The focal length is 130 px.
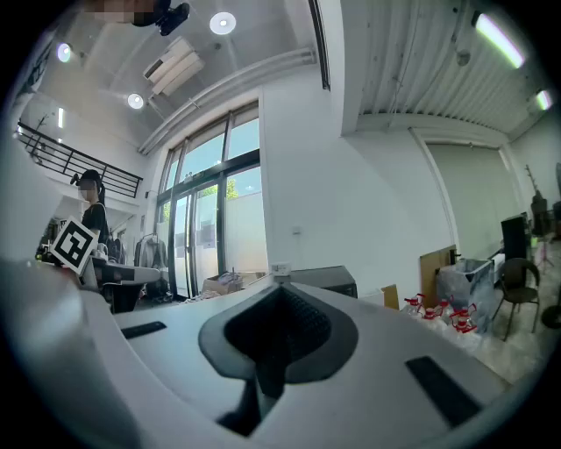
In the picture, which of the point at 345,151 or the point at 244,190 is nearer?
the point at 345,151

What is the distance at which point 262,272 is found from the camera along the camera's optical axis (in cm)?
184.9

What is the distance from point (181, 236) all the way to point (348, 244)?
3.313m

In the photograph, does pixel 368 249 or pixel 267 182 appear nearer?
pixel 368 249

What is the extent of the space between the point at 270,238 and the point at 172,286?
2846mm

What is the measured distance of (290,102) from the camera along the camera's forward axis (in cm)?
184.4

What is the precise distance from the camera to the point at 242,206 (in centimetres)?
216.0

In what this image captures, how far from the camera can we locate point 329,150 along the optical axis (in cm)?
149.9

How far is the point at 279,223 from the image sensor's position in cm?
153.9

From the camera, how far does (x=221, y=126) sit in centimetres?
291.2

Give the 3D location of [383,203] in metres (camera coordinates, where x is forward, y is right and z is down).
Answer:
(1.226, 1.059, -0.201)

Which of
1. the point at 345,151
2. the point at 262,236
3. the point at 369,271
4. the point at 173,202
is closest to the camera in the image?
the point at 369,271

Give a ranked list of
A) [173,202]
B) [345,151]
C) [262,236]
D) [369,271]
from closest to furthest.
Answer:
1. [369,271]
2. [345,151]
3. [262,236]
4. [173,202]

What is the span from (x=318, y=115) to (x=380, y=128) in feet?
2.992

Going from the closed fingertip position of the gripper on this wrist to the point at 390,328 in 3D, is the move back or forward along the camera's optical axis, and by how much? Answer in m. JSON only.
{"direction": "back", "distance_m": 0.067}

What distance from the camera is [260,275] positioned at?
1.852 metres

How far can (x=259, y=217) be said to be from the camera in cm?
201.4

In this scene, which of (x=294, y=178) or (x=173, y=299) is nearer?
(x=294, y=178)

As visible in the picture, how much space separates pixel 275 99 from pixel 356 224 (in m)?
2.626

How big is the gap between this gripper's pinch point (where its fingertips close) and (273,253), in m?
1.432

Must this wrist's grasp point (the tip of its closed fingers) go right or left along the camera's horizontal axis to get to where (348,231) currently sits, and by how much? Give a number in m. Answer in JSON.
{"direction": "right", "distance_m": 0.667}

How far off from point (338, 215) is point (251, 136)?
7.906 ft

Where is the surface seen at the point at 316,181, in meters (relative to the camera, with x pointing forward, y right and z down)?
(1.487, 0.362, -0.486)

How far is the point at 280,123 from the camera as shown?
180.4cm

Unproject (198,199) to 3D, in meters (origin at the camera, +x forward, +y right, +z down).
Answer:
(2.568, -1.891, -0.505)

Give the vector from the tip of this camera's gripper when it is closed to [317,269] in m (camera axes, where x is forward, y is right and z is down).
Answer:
(0.868, 0.260, 0.311)

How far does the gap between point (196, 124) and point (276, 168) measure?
3.655 m
